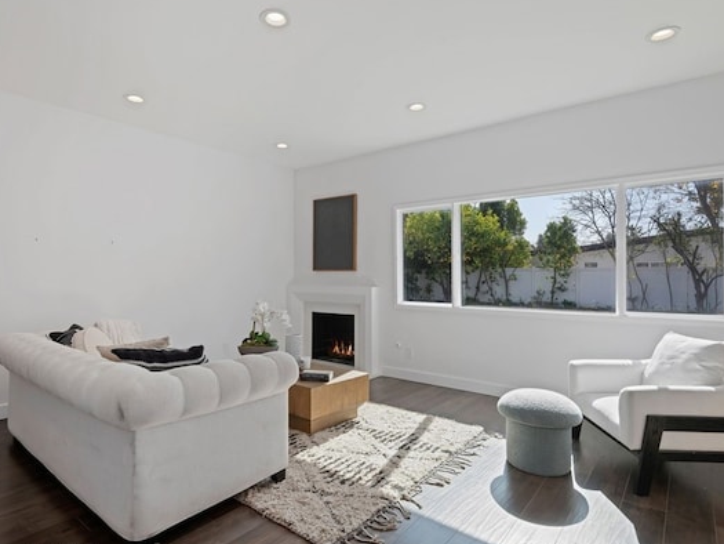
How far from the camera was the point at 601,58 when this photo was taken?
3.02 metres

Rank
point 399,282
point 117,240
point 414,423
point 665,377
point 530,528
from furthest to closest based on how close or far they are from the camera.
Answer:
point 399,282 > point 117,240 > point 414,423 > point 665,377 > point 530,528

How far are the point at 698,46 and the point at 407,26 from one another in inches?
76.8

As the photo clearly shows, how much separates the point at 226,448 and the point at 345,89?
2.78 meters

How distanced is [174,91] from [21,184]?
5.07ft

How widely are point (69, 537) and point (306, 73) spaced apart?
3121 millimetres

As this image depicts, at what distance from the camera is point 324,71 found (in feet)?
10.3

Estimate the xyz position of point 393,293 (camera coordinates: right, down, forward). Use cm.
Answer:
(37, 25, 504)

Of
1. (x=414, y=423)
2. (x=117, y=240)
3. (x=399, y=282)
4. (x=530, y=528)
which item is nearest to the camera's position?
(x=530, y=528)

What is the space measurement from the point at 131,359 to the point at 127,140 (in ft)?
9.98

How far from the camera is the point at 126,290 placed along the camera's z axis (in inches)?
165

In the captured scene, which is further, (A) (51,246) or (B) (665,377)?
(A) (51,246)

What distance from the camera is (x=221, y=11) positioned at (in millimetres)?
2410

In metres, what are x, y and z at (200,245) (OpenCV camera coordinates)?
(-1.90, -0.32, 4.90)

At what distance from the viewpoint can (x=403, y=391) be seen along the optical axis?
4.41m

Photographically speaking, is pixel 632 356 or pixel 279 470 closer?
pixel 279 470

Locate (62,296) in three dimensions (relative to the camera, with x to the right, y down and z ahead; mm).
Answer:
(-2715, 218, 3725)

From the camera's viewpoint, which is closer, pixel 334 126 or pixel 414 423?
pixel 414 423

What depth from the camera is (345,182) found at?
550 cm

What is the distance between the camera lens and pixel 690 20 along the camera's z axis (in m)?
2.60

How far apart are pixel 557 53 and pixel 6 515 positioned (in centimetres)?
420

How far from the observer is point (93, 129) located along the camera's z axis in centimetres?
395

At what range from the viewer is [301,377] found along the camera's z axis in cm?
329
